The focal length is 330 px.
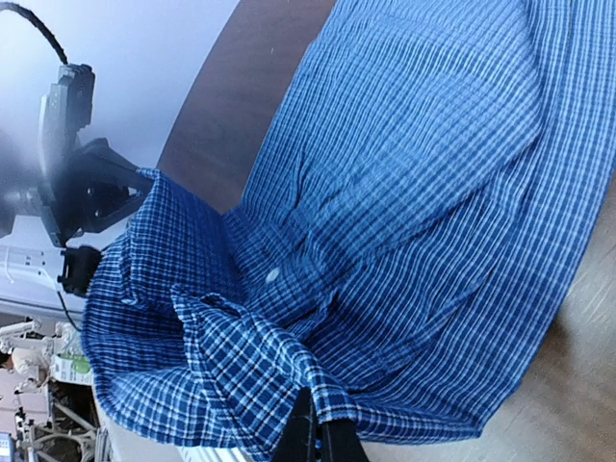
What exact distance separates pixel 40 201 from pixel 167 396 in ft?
0.62

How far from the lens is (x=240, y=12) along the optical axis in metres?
0.54

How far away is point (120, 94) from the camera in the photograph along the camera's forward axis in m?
0.55

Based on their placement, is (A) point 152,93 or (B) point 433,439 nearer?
(B) point 433,439

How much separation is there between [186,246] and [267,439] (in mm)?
162

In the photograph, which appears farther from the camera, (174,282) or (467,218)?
(174,282)

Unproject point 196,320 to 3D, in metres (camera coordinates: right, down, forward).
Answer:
(-0.053, 0.042, 0.139)

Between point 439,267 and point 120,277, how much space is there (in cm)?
20.1

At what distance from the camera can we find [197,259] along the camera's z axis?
236mm

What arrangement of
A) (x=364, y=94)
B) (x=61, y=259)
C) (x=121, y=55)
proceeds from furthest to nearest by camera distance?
(x=121, y=55)
(x=61, y=259)
(x=364, y=94)

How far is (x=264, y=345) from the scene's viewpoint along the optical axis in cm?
12.3

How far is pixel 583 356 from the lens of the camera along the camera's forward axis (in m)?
0.12

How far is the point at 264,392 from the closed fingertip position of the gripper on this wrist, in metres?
0.03

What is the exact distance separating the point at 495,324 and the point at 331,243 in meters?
0.12

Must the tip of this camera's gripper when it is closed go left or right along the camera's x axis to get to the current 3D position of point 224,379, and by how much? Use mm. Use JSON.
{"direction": "left", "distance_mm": 38}

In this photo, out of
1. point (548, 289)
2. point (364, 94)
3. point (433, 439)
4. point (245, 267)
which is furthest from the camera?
point (245, 267)

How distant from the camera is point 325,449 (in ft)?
0.21

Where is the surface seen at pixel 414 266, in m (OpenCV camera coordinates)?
(0.064, 0.023, 0.199)

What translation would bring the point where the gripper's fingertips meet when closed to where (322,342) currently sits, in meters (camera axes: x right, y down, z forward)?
(0.006, 0.026, 0.133)

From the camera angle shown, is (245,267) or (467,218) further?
(245,267)

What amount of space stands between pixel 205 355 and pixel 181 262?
10.7 centimetres

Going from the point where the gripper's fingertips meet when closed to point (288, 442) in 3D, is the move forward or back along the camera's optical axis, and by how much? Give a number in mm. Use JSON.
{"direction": "back", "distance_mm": 28}

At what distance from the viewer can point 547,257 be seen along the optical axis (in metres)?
0.14

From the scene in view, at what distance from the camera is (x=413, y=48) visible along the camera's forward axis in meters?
0.21

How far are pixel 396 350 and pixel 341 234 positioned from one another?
8.8cm

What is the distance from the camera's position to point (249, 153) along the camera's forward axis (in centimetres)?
37.1

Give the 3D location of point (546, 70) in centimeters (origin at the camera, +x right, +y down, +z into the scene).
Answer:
(14.2, -9.6, 14.7)
